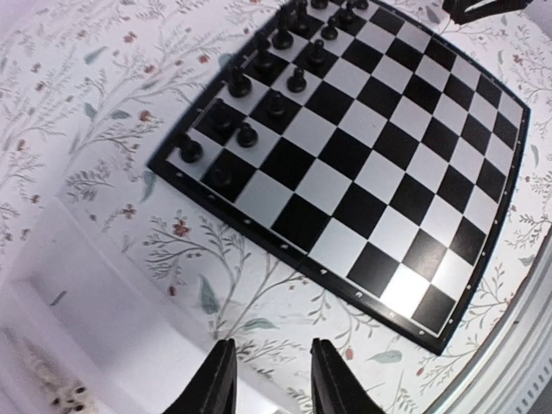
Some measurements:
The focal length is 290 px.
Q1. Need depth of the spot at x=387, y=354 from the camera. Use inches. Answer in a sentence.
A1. From the viewpoint of this photo, the spot at x=387, y=354 is 8 inches away.

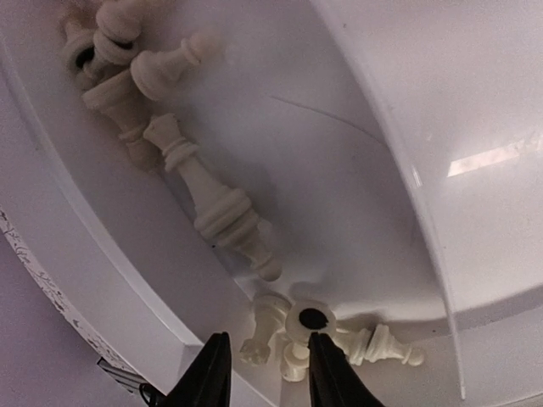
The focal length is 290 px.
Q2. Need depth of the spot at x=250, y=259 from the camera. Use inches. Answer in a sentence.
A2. From the viewpoint of this photo, the spot at x=250, y=259 is 4 inches away.

